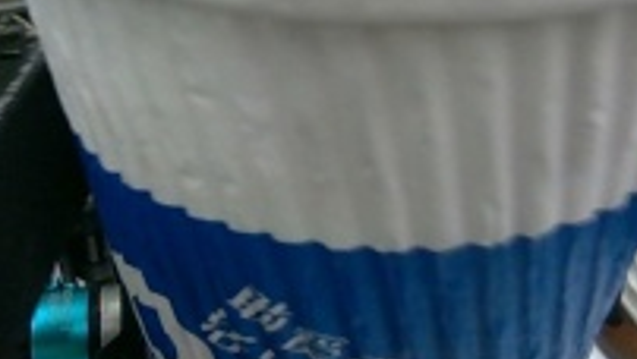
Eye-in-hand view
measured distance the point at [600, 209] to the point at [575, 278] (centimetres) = 0.9
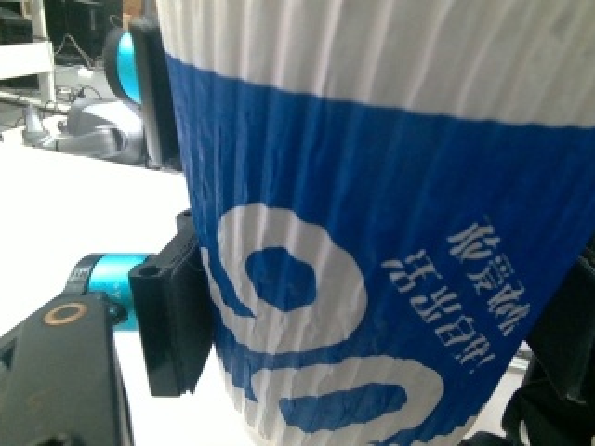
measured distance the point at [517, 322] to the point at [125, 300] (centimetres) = 6.9
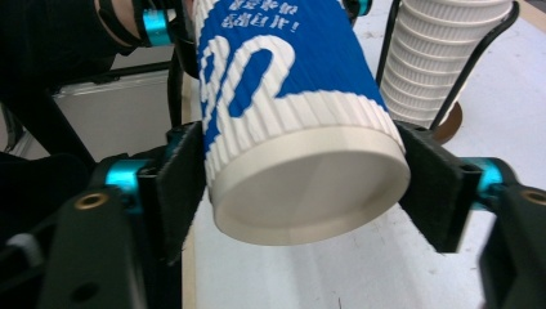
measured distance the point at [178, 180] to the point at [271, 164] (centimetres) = 3.1
